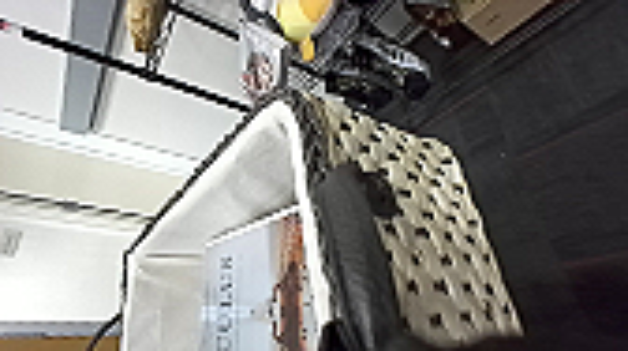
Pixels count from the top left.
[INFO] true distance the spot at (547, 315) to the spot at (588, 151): 44 cm
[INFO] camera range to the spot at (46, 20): 138 cm
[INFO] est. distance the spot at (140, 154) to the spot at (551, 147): 211 cm
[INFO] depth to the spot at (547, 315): 83 cm
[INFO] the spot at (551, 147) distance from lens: 90 cm
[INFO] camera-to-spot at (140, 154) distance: 209 cm
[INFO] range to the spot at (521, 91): 100 cm
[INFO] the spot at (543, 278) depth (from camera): 85 cm
